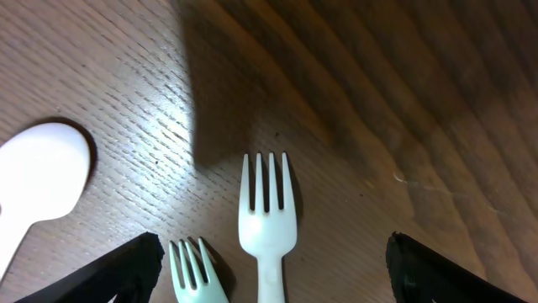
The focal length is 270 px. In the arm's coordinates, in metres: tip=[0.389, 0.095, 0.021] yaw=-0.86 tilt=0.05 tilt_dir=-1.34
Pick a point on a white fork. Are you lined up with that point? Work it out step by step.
White fork: at (267, 228)
Going straight down, the gripper lands at: (266, 202)
Gap right in the picture ~ 0.001 m
Gap up in the picture ~ -0.013 m
Picture right, in the arm's axes = (cos(yaw), sin(yaw)) = (cos(-0.86), sin(-0.86)) = (0.652, -0.758)
Picture up, in the arm's axes = (-sin(yaw), cos(yaw)) = (0.758, 0.652)
Move = gap right * picture right + gap up * picture up = 0.001 * (0.652, -0.758) + (-0.013) * (0.758, 0.652) = (-0.009, -0.009) m
New position = tip + move = (0.389, 0.095) + (-0.009, -0.009) = (0.380, 0.086) m
Distance to move = sqrt((-0.009)**2 + (-0.009)**2) = 0.013 m
Lined up (within 0.02 m)? 0.013 < 0.02, so yes
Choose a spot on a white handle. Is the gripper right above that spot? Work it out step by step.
White handle: at (270, 264)
Going straight down, the gripper lands at: (266, 202)
Gap right in the picture ~ 0.002 m
Gap up in the picture ~ -0.040 m
Picture right, in the arm's axes = (cos(yaw), sin(yaw)) = (cos(-0.86), sin(-0.86)) = (0.652, -0.758)
Picture up, in the arm's axes = (-sin(yaw), cos(yaw)) = (0.758, 0.652)
Move = gap right * picture right + gap up * picture up = 0.002 * (0.652, -0.758) + (-0.040) * (0.758, 0.652) = (-0.029, -0.028) m
New position = tip + move = (0.389, 0.095) + (-0.029, -0.028) = (0.360, 0.067) m
Distance to move = sqrt((-0.029)**2 + (-0.028)**2) = 0.040 m
Lined up (within 0.02 m)? 0.040 >= 0.02, so no
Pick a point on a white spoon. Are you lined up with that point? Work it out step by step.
White spoon: at (45, 154)
Going straight down, the gripper lands at: (266, 202)
Gap right in the picture ~ -0.087 m
Gap up in the picture ~ 0.023 m
Picture right, in the arm's axes = (cos(yaw), sin(yaw)) = (cos(-0.86), sin(-0.86)) = (0.652, -0.758)
Picture up, in the arm's axes = (-sin(yaw), cos(yaw)) = (0.758, 0.652)
Move = gap right * picture right + gap up * picture up = -0.087 * (0.652, -0.758) + 0.023 * (0.758, 0.652) = (-0.039, 0.081) m
New position = tip + move = (0.389, 0.095) + (-0.039, 0.081) = (0.350, 0.176) m
Distance to move = sqrt((-0.039)**2 + 0.081**2) = 0.090 m
Lined up (within 0.02 m)? 0.090 >= 0.02, so no
